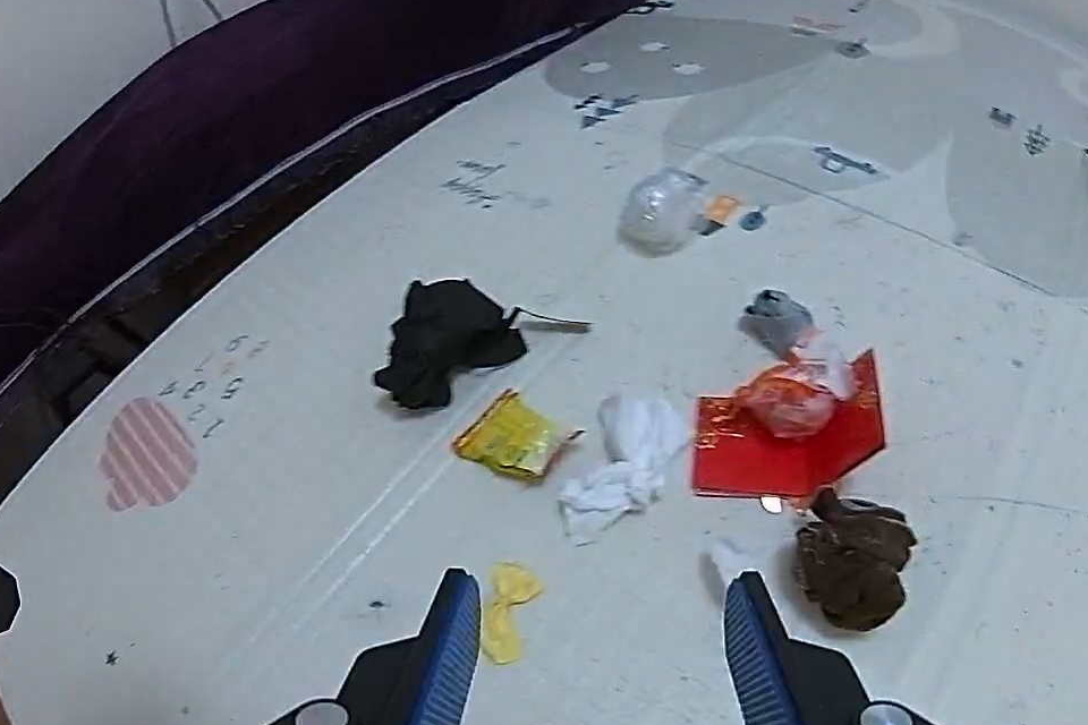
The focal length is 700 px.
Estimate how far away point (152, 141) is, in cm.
63.6
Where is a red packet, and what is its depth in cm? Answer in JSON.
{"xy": [737, 457], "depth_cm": 50.0}
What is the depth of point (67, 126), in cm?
68.4
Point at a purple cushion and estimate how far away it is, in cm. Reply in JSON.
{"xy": [258, 88], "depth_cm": 69.1}
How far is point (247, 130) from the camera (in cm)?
68.9
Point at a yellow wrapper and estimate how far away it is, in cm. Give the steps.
Location: (517, 441)
Endpoints: (496, 470), (533, 409)
Size in the image = √((533 - 496)² + (470 - 409)²) = 71 px
Actual size ≈ 5.2 cm
Depth = focal length × actual size / size in the image = 700 × 5.2 / 71 = 51.3 cm
